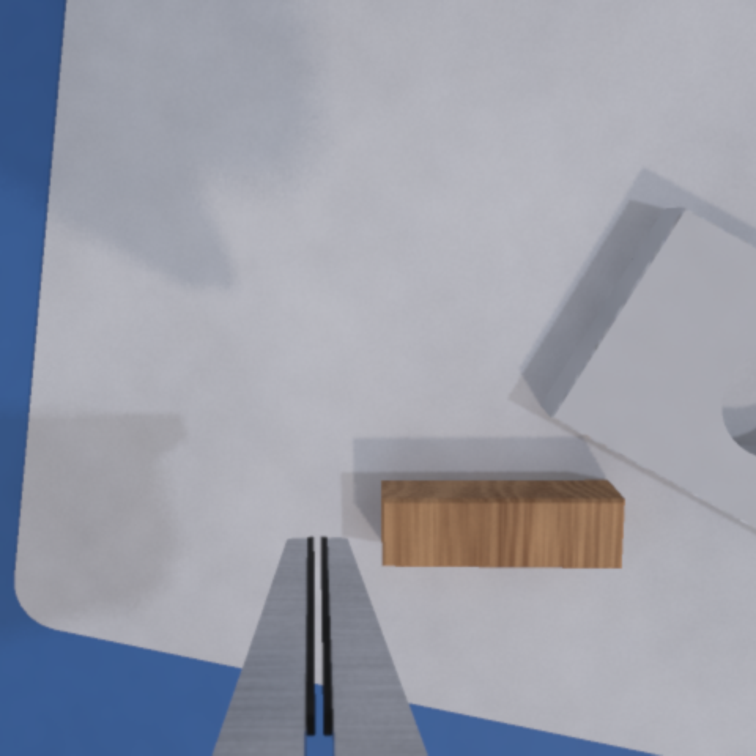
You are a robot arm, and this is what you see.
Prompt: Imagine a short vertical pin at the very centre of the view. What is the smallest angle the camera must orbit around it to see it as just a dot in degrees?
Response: Roughly 11 degrees.

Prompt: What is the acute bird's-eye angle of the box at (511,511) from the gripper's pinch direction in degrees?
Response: Roughly 1 degree.

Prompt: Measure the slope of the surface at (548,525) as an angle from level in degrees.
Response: Roughly 0 degrees.

